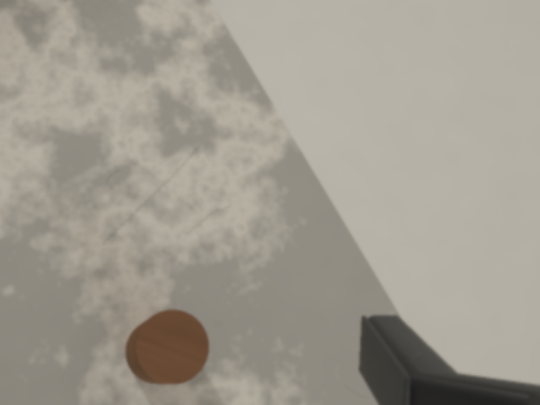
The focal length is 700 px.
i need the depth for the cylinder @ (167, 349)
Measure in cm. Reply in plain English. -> 20.7 cm, roughly.
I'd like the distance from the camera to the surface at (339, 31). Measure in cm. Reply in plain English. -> Roughly 29.6 cm from the viewpoint.
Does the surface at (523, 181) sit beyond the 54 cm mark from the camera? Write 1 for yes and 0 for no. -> 0
